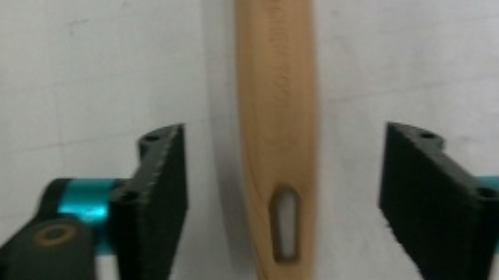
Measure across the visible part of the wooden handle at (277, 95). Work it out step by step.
Physical size ≈ 2.2 cm
Edge pixels: (238, 97), (315, 94)
Size in the image = sqrt((315 - 238)^2 + (97 - 94)^2) = 77 px
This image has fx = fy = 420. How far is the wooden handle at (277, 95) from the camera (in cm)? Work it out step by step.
Distance = focal length * physical size / size in the image = 420 * 2.2 / 77 = 12.0 cm
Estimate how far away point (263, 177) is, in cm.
11.7
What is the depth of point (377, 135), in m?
0.13
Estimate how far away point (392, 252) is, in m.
0.13
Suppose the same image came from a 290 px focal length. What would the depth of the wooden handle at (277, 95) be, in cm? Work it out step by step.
Distance = focal length * physical size / size in the image = 290 * 2.2 / 77 = 8.3 cm
